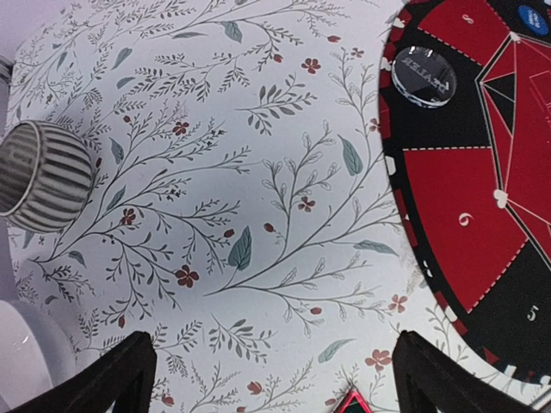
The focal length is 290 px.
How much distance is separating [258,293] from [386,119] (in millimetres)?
170

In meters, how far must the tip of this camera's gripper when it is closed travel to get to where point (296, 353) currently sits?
0.125

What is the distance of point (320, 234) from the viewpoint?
0.214 metres

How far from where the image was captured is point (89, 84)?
27.2 centimetres

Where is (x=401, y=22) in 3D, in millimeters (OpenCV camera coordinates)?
(127, -179, 235)

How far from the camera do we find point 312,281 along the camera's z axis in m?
0.209

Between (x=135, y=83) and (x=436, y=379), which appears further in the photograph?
(x=135, y=83)

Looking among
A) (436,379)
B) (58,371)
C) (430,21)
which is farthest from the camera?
(430,21)

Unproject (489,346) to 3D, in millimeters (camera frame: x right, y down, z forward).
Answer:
(179, 119, 177)

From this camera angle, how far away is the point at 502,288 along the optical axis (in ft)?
0.605

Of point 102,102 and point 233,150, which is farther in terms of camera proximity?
point 102,102

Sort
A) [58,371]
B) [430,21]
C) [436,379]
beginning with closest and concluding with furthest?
[436,379]
[58,371]
[430,21]

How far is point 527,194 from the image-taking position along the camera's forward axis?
193 mm

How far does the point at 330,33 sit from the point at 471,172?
0.584ft

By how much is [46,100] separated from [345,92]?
0.354 meters

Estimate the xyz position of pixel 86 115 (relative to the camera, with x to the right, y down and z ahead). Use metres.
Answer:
(-0.201, -0.094, 0.264)

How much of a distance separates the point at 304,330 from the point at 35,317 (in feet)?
0.745

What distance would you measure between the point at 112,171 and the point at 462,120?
0.320m

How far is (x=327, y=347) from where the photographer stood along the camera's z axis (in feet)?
0.653

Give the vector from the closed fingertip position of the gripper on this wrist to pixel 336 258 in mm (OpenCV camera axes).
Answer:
(46, -11, 116)

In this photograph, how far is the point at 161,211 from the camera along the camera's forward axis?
0.766 ft

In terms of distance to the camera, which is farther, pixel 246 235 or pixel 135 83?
pixel 135 83

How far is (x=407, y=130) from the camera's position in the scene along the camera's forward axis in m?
0.216

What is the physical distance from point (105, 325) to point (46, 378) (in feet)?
0.253

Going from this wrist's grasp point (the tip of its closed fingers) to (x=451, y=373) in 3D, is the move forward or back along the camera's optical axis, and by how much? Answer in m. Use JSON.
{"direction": "back", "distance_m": 0.034}

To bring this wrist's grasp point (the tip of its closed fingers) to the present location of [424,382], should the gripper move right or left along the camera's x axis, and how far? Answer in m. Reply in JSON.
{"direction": "right", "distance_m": 0.046}

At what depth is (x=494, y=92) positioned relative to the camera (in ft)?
0.694
